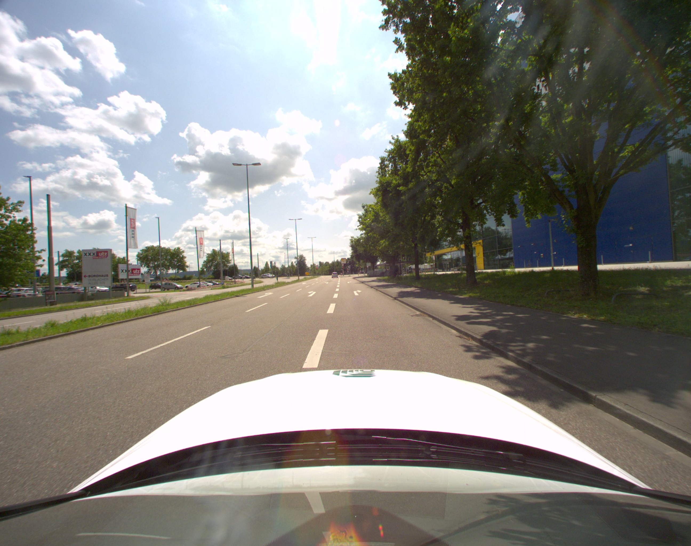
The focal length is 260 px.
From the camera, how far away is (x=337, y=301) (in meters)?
13.9

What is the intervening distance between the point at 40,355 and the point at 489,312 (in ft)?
36.1

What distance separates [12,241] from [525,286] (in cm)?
3517

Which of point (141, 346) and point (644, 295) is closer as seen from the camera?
point (141, 346)

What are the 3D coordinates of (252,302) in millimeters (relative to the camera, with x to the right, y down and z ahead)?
(-5565, 1750, 14727)

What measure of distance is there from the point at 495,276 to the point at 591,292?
10918 mm

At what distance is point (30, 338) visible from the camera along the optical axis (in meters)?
6.46

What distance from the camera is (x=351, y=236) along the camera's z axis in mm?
40585

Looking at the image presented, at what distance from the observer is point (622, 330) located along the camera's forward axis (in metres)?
5.07

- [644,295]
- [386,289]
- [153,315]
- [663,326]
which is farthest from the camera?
[386,289]

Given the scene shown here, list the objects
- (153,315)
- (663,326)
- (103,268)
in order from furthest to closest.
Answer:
(103,268) > (153,315) > (663,326)

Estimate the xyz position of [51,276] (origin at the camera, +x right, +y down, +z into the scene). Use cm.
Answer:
(-2640, 44, 2280)

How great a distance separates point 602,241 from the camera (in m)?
24.1

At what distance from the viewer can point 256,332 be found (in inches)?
273

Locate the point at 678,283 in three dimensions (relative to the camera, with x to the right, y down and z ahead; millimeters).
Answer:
(11084, 399, 8736)

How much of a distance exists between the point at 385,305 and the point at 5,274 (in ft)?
90.3

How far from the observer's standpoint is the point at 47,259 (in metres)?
22.7

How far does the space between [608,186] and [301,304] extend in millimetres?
13260

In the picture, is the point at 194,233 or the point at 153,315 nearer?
the point at 153,315

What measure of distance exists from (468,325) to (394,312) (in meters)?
3.49

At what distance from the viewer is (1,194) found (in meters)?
20.4

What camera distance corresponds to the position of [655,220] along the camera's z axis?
65.9 ft

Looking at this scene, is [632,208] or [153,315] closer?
[153,315]
